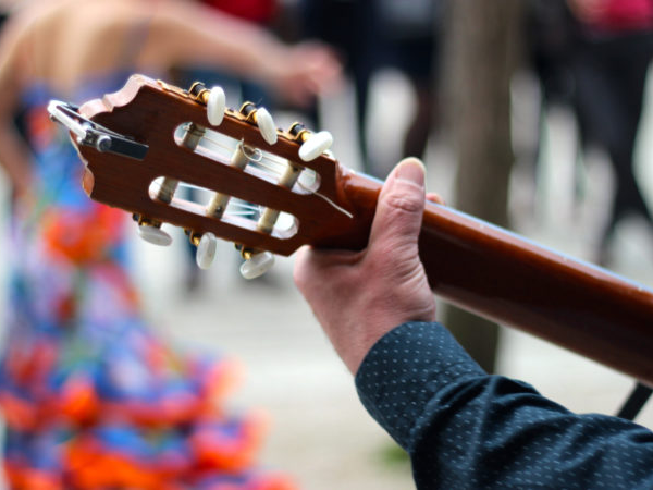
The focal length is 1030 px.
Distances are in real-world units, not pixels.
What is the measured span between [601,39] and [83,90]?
3317 mm

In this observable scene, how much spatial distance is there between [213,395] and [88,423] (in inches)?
13.2

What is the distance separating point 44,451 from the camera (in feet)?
8.05

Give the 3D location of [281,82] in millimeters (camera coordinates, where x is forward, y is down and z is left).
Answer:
(2816, -446, 124)

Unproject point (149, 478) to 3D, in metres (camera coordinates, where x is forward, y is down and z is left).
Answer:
(2.41, 0.55, 0.42)

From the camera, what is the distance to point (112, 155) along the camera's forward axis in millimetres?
980

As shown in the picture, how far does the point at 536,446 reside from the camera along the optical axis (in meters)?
0.99

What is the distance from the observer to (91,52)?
264cm

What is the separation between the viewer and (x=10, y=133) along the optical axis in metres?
3.12

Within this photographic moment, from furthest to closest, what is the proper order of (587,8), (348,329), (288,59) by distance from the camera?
(587,8)
(288,59)
(348,329)

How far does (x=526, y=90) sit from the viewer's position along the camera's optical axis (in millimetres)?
6672

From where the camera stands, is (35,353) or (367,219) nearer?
(367,219)

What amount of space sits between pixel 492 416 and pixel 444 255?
265 millimetres

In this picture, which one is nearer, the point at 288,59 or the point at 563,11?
the point at 288,59

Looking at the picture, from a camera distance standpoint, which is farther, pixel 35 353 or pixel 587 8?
pixel 587 8

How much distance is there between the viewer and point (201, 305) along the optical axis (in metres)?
4.80

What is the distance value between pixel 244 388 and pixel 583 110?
2902 millimetres

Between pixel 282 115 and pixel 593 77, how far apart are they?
70.9 inches

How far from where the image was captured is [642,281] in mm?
5018

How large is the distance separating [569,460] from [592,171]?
6479mm

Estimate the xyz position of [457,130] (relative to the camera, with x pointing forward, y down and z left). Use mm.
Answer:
(3132, -348, -397)

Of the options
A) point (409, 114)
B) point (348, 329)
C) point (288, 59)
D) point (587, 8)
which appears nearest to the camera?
point (348, 329)

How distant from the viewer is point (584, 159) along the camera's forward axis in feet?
21.1
